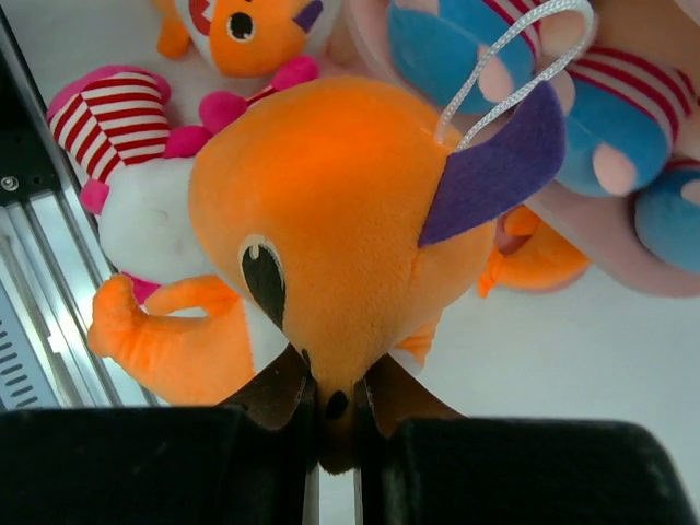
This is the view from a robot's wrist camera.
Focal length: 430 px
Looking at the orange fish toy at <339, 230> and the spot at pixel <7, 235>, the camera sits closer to the orange fish toy at <339, 230>.
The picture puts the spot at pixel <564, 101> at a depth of 23.7 centimeters.
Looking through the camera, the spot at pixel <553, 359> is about 52.4 centimeters away.
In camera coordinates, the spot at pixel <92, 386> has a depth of 40.4 centimeters.
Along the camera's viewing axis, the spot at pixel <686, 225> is 27.2 centimeters out.
